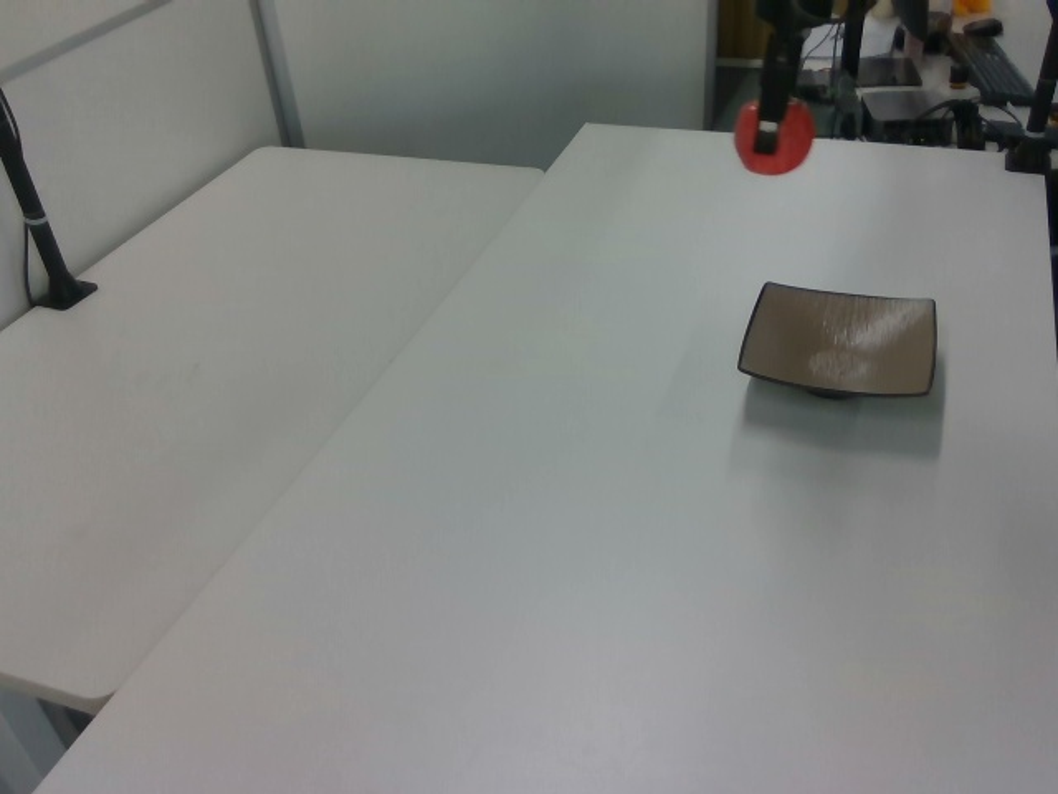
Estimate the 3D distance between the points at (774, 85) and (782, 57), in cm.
2.5
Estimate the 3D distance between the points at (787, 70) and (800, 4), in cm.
5.9
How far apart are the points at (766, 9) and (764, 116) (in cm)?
9.8
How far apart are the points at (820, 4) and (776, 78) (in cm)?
7.5
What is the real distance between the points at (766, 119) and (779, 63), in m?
0.067
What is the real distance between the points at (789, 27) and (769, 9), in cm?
2.5
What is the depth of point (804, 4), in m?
0.920
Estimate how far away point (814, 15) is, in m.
0.928
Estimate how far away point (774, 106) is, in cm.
96.1
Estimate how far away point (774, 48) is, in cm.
94.7
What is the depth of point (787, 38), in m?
0.941
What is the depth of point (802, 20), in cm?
92.9
